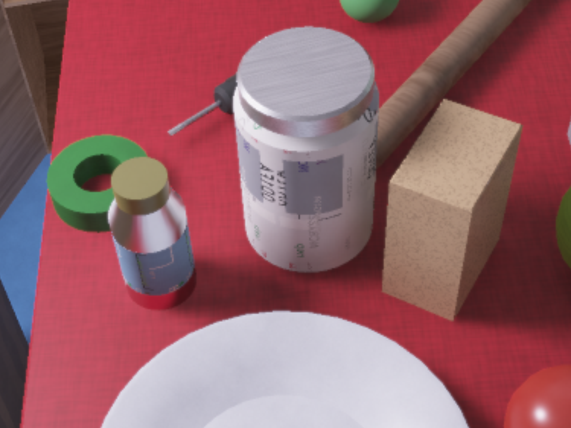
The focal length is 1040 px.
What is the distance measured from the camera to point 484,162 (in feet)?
1.75

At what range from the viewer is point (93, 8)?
2.555ft

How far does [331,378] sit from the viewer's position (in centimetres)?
55.7

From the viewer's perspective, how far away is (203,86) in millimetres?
720

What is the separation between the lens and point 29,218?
1644 millimetres

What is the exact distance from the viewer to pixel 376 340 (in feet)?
1.82

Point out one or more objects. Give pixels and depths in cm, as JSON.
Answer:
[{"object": "box", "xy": [448, 207], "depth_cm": 52.2}, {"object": "bottle", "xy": [151, 235], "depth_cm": 55.0}]

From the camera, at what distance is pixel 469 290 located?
0.60 meters

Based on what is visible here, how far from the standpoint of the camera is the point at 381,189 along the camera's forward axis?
65.4 centimetres
